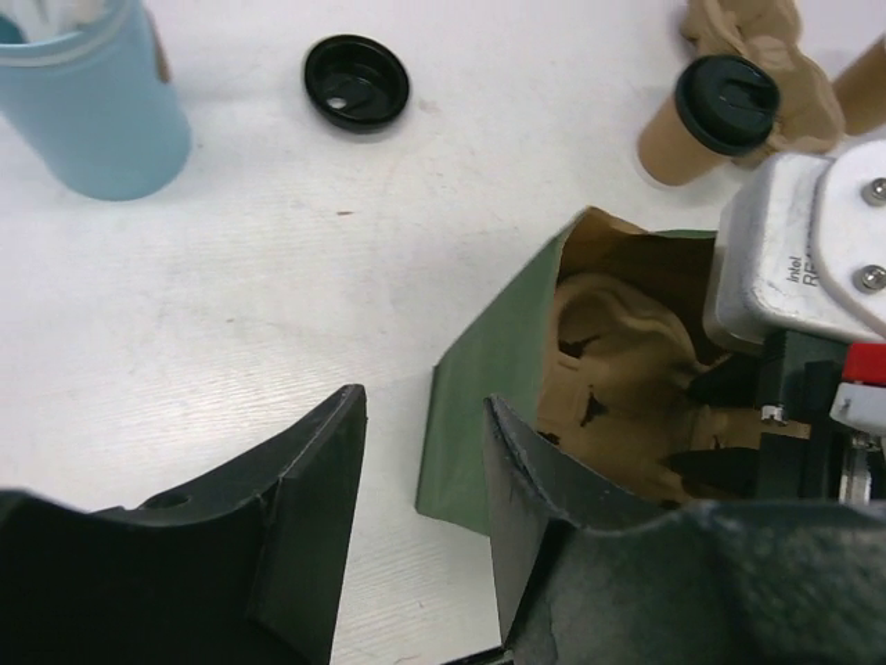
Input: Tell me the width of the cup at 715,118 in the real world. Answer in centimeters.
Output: 7.6
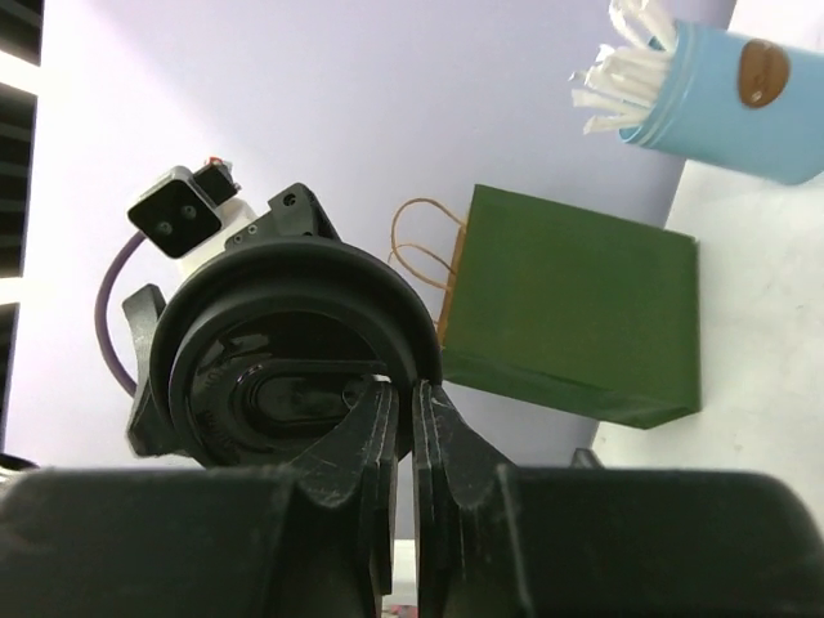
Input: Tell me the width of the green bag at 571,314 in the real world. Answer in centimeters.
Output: 26.9
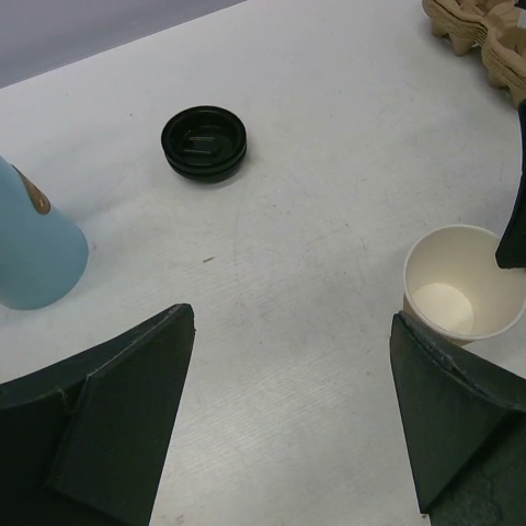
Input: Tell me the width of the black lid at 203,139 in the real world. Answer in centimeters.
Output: 8.7
